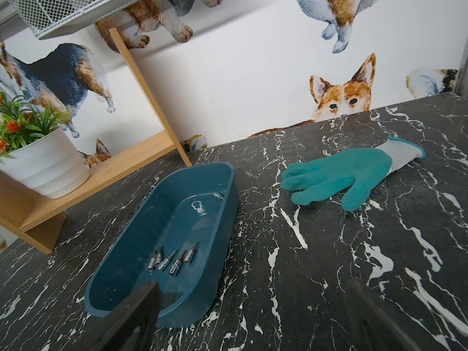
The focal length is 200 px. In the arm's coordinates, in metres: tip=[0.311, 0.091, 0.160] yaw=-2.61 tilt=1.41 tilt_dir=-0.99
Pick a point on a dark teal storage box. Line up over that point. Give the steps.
Dark teal storage box: pixel (180, 216)
Spot straight below the gripper: below the image
Error right in the image ≈ -0.197 m
Error up in the image ≈ 0.225 m
Image right, in the arm's axes = (cos(yaw), sin(yaw)) = (cos(-2.61), sin(-2.61)) = (-0.862, -0.507)
Image up, in the arm's axes = (-sin(yaw), cos(yaw)) = (0.507, -0.862)
Move = error right * image right + error up * image up = -0.197 * (-0.862, -0.507) + 0.225 * (0.507, -0.862) = (0.284, -0.094) m
Goal = tip + move = (0.311, 0.091) + (0.284, -0.094) = (0.595, -0.003) m
Length of the move = sqrt(0.284^2 + (-0.094)^2) = 0.299 m
Lined up to begin with (within 0.02 m)? 0.299 >= 0.02, so no
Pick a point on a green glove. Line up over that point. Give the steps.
Green glove: pixel (358, 168)
Spot straight below the gripper: below the image
Error right in the image ≈ 0.136 m
Error up in the image ≈ 0.219 m
Image right, in the arm's axes = (cos(yaw), sin(yaw)) = (cos(-2.61), sin(-2.61)) = (-0.862, -0.507)
Image up, in the arm's axes = (-sin(yaw), cos(yaw)) = (0.507, -0.862)
Move = error right * image right + error up * image up = 0.136 * (-0.862, -0.507) + 0.219 * (0.507, -0.862) = (-0.006, -0.258) m
Goal = tip + move = (0.311, 0.091) + (-0.006, -0.258) = (0.305, -0.167) m
Length of the move = sqrt((-0.006)^2 + (-0.258)^2) = 0.258 m
Lined up to begin with (within 0.02 m)? 0.258 >= 0.02, so no
